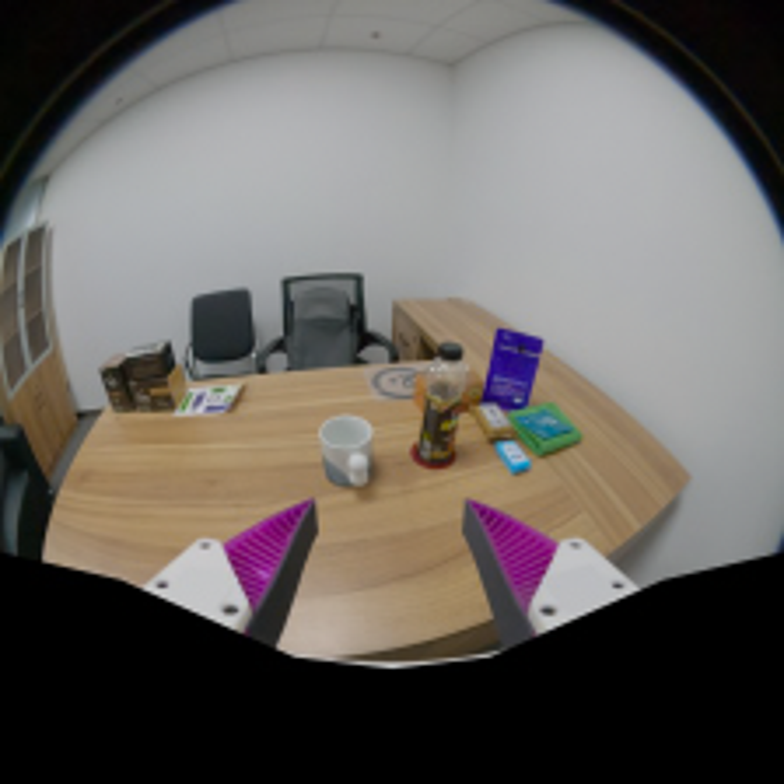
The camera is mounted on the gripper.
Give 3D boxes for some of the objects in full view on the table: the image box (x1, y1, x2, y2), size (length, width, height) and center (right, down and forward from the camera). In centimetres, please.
1. white mug: [318, 416, 374, 486]; [11.7, 9.3, 9.2]; [-8.2, 11.3, 51.2] cm

